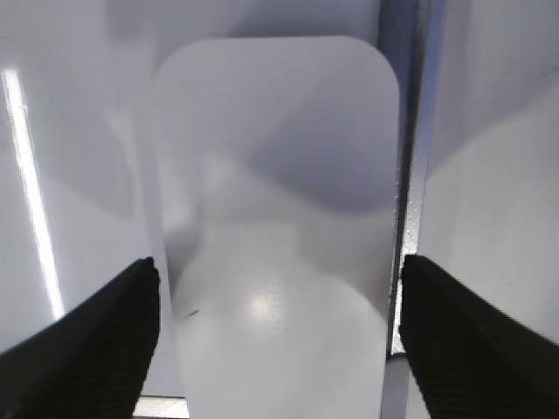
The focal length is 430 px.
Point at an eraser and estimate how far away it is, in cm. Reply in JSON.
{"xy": [275, 219], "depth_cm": 11.9}
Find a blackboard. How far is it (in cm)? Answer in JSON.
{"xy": [279, 201], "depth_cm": 11.7}
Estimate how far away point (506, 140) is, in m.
0.143
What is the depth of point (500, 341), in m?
0.077
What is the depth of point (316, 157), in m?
0.113
